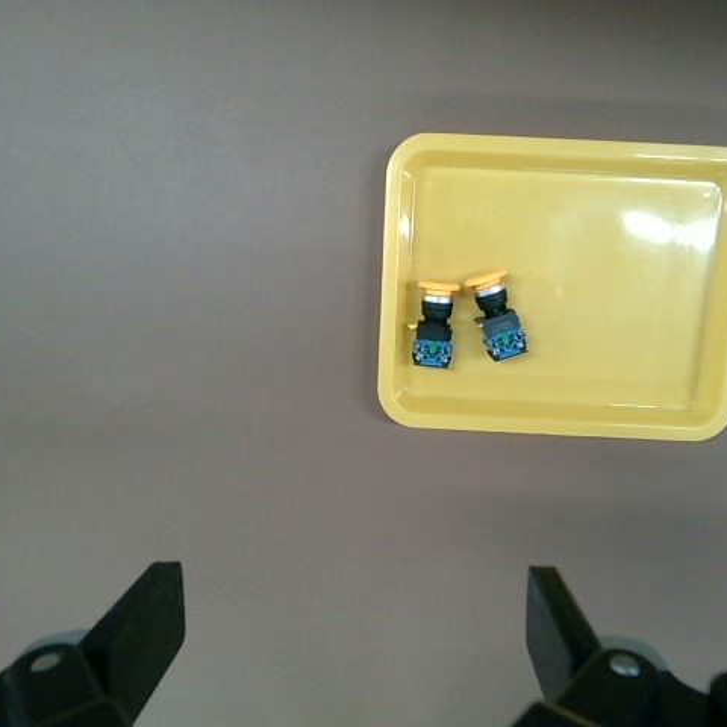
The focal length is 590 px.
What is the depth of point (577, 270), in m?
0.553
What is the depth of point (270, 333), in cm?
57.2
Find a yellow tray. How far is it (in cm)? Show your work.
Pixel: (626, 243)
Opposite edges: (563, 434), (577, 140)
Apparent size = sqrt((577 - 563)^2 + (434 - 140)^2) = 294 px
Real size: about 26.6 cm
Distance from the camera = focal length * real size / apparent size = 590 * 26.6 / 294 = 53.4 cm
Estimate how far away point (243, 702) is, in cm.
63.6
